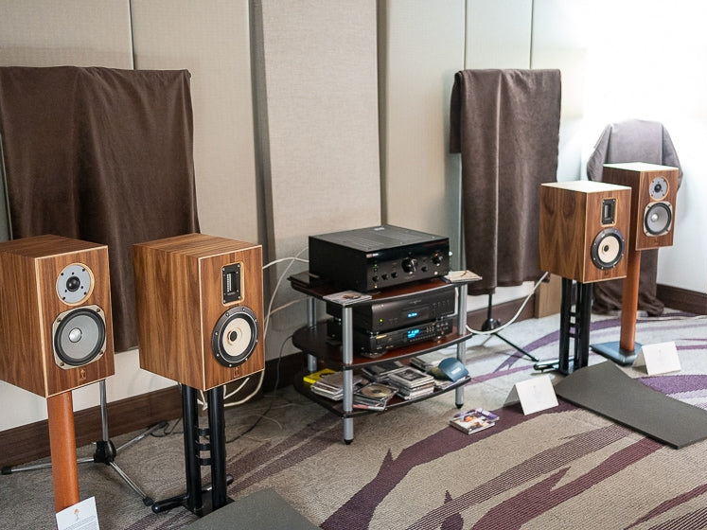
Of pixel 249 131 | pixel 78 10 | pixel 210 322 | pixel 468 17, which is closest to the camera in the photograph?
pixel 210 322

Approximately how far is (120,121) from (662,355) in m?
2.46

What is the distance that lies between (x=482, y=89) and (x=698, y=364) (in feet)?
5.20

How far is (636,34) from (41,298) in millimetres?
3487

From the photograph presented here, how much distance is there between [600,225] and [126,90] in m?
1.91

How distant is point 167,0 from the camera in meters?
2.73

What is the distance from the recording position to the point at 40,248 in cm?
207

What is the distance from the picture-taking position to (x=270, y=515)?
90.0 inches

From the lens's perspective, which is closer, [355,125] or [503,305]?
[355,125]

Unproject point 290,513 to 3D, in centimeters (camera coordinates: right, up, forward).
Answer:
(-19, -73, 230)

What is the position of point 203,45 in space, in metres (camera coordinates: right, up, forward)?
(-0.55, 0.80, 2.84)

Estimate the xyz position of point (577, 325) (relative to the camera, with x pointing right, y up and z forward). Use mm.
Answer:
(962, -258, 3348)

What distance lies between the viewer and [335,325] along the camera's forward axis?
2939mm

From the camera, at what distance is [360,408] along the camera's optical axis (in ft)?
9.29

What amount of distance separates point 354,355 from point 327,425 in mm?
349

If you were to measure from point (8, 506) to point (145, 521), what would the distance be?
0.45 m

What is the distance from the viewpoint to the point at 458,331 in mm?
3064

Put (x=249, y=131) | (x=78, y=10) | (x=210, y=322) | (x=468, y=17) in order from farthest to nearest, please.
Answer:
(x=468, y=17) → (x=249, y=131) → (x=78, y=10) → (x=210, y=322)

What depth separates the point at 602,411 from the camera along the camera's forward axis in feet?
9.95

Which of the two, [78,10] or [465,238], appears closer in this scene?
[78,10]

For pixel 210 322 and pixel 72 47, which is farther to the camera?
pixel 72 47

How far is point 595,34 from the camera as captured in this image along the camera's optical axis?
4.13 meters

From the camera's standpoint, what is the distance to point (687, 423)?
291 centimetres
